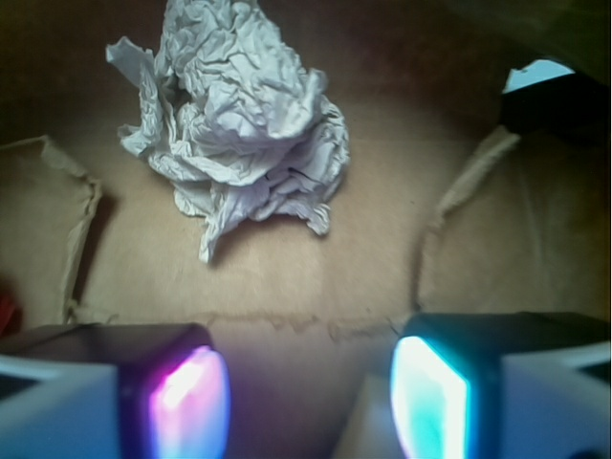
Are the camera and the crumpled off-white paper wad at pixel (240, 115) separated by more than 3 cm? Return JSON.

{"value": true}

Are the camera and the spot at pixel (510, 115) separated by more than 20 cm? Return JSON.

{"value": false}

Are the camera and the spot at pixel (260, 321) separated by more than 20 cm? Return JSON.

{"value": false}

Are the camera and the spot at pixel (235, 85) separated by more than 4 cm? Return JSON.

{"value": true}

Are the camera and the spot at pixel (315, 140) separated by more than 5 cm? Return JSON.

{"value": true}

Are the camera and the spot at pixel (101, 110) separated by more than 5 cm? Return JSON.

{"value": true}

